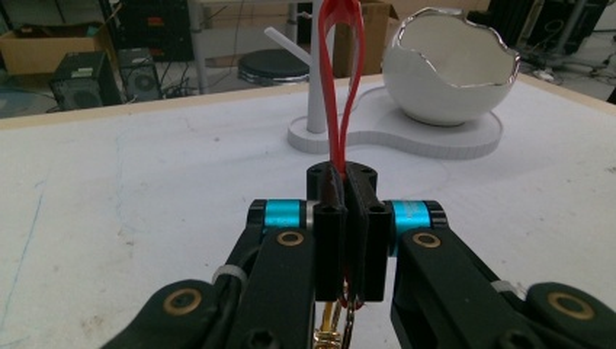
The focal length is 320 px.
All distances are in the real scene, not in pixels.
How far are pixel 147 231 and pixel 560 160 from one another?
1.289ft

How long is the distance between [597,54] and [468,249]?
444.4 centimetres

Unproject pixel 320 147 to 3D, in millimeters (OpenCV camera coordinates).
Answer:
(12, -26, 310)

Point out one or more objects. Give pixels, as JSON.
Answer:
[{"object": "red looped keychain strap", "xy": [342, 87]}]

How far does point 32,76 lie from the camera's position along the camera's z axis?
1919 mm

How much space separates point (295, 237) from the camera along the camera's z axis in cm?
7.2

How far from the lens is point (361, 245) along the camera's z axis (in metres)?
0.082

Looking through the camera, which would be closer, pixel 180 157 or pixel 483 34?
pixel 180 157

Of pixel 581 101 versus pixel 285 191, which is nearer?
pixel 285 191

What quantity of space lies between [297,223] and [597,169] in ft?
1.235

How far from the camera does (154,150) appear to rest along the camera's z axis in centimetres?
30.1

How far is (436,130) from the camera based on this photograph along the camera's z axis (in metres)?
0.338

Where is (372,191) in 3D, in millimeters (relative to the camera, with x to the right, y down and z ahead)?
(18, 5, 91)

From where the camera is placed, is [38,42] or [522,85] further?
[38,42]

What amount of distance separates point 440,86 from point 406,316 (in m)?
0.272

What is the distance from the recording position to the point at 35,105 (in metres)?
1.805

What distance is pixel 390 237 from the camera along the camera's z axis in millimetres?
81

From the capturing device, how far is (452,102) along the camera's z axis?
305mm
